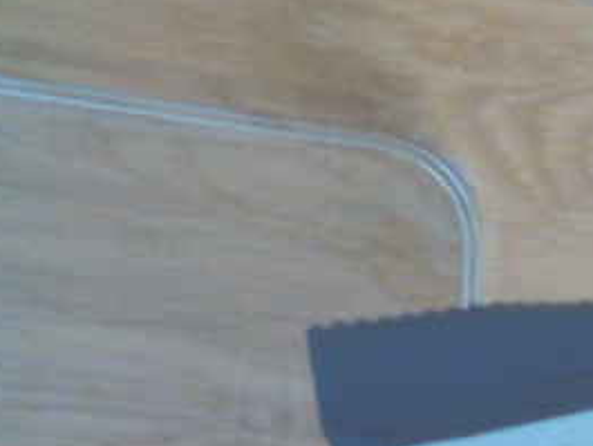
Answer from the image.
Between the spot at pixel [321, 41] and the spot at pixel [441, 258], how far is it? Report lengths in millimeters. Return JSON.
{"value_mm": 53}
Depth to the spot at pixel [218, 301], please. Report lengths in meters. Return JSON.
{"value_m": 0.273}
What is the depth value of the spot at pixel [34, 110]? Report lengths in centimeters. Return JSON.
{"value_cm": 27.7}
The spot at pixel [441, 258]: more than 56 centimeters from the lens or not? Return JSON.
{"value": false}
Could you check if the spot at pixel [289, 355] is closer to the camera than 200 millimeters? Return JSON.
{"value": false}
